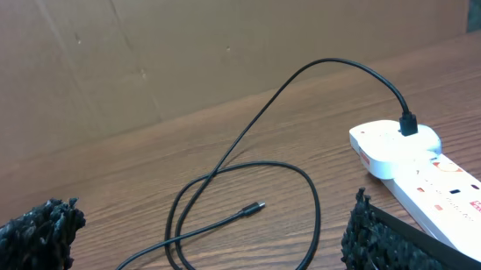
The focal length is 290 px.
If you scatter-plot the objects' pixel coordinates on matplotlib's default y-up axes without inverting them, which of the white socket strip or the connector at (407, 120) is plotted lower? the connector
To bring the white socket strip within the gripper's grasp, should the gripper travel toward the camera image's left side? no
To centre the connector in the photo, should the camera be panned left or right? right
